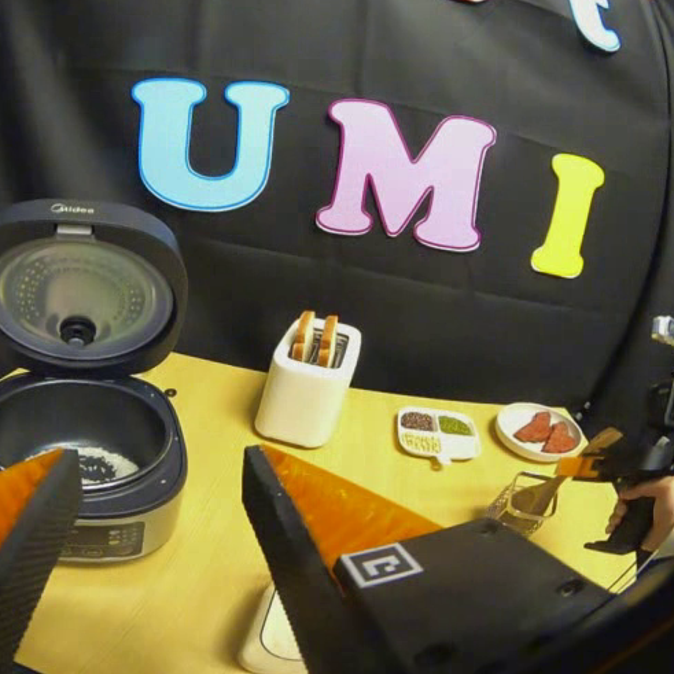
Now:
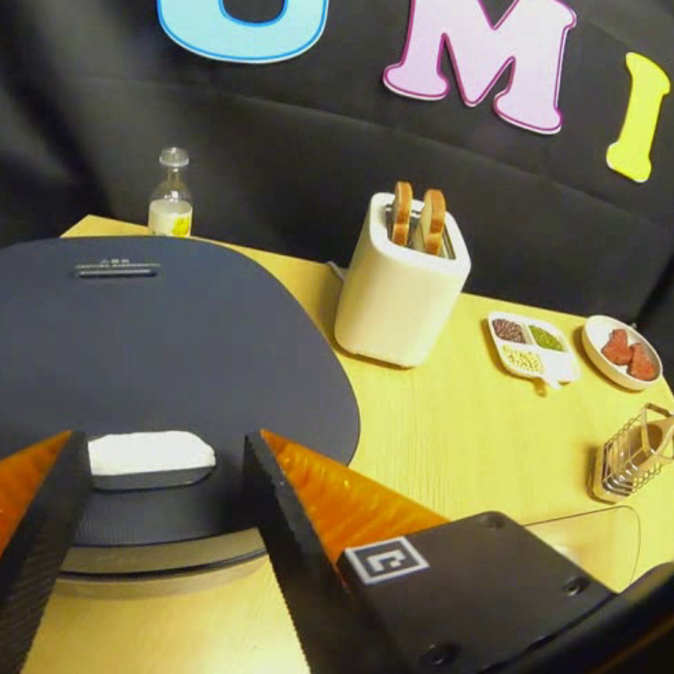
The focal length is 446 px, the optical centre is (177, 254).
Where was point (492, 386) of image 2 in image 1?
[387, 463]
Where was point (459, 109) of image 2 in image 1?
[382, 240]
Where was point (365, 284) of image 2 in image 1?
[273, 388]
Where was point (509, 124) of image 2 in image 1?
[429, 247]
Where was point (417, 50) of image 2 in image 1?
[345, 191]
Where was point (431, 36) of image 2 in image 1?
[357, 177]
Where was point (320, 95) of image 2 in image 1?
[266, 236]
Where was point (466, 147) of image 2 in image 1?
[390, 272]
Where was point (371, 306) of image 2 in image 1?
[277, 404]
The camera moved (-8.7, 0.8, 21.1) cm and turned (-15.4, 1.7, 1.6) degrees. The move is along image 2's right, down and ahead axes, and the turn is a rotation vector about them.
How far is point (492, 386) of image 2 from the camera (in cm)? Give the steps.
Same point in image 1: (387, 463)
Lens distortion: too large to triangulate
Depth ≈ 44.1 cm
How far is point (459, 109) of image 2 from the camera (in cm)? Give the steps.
Same point in image 1: (382, 240)
Lens distortion: too large to triangulate
Depth ≈ 60.5 cm
